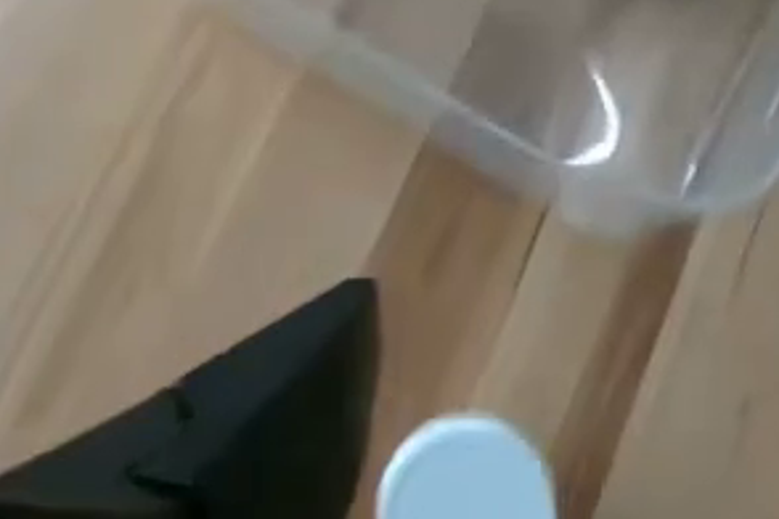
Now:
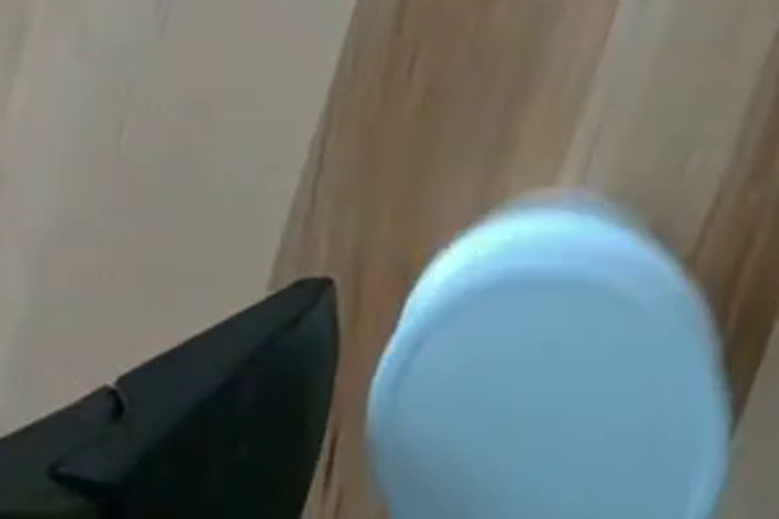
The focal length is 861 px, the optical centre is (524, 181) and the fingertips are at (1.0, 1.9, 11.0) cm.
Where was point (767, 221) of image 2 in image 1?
[593, 439]
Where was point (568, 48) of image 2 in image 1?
[480, 327]
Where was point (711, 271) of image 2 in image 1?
[559, 464]
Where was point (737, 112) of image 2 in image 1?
[578, 372]
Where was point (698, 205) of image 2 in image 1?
[552, 423]
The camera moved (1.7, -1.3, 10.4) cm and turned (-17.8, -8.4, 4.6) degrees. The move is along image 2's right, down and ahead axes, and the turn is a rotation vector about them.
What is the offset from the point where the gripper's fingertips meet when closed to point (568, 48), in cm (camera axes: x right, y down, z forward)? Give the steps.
Match in image 1: (480, 327)
Lens distortion: small
Corrected for the turn = (480, 327) rotated by (17.8, 8.4, -4.6) degrees = (608, 55)
Disparity in x = 608 - 568 = 40 px
Pixels from centre = 608 - 524 = 84 px
Depth = (focal length * move right - pixels from centre * move ahead) / disparity = (861 * 1.7 - 84 * 10.4) / 40 = (1463.7 - 873.6) / 40 = 590.1 / 40 = 14.8 cm
Right of the camera = (x - centre x) * depth / focal length = (568 - 524) * 14.8 / 861 = 0.8 cm
Down from the camera = (y - centre y) * depth / focal length = (48 - 181) * 14.8 / 861 = -2.3 cm
From the fingertips = (right, down, depth) - fingertips = (0.8, -2.3, 14.8) - (1.0, 1.9, 11.0) = (-0.2, -4.2, 3.8) cm
Between the fingers? no
